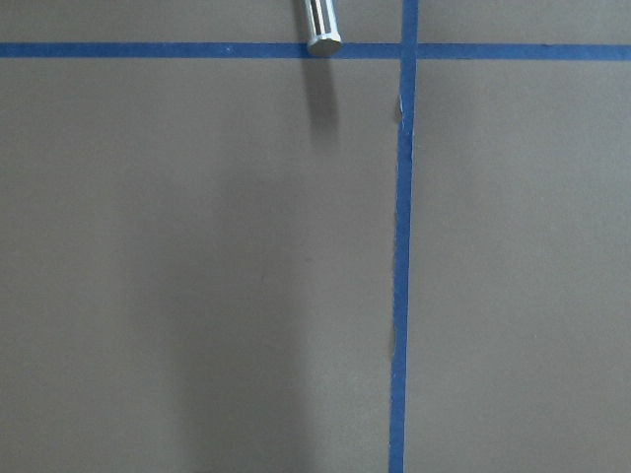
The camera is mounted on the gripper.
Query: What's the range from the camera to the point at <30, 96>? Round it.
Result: Estimated at 31 cm.
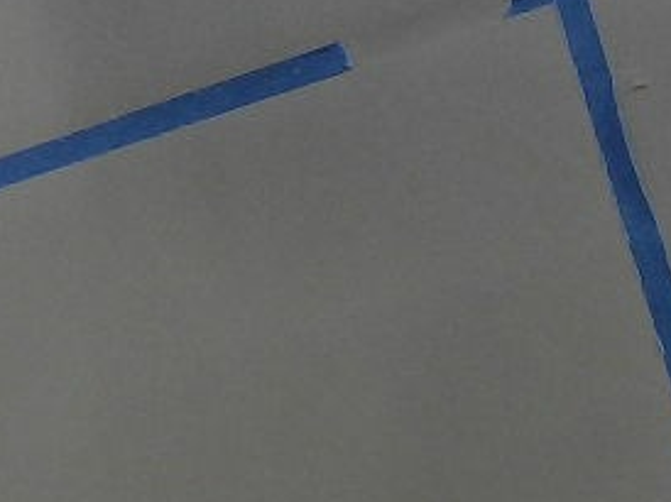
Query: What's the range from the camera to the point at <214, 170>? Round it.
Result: Estimated at 37 cm.
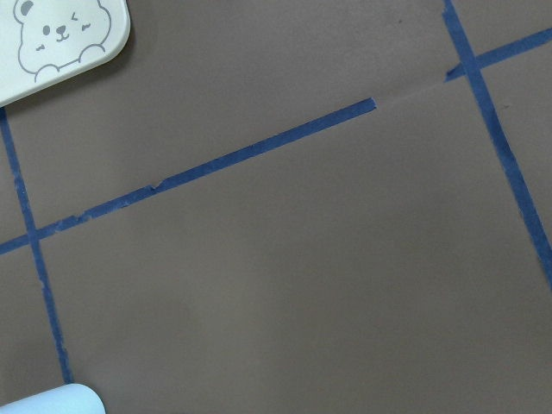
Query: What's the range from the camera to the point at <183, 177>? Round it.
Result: Estimated at 34 cm.
